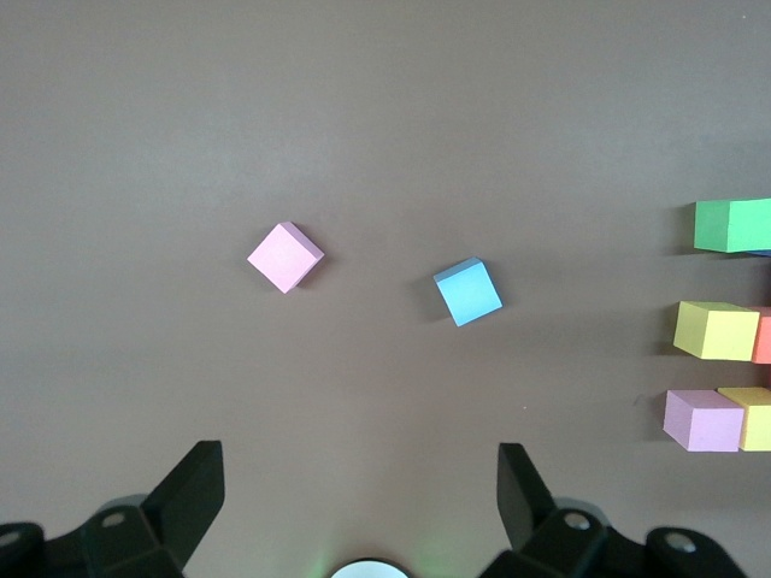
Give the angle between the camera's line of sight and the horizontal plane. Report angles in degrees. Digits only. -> 80
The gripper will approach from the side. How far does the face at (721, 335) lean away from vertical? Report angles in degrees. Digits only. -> 89
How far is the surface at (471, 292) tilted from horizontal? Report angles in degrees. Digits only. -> 0
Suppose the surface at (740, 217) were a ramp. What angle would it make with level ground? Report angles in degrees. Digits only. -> 1
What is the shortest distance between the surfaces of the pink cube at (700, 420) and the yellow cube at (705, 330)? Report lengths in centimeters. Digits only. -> 6.2
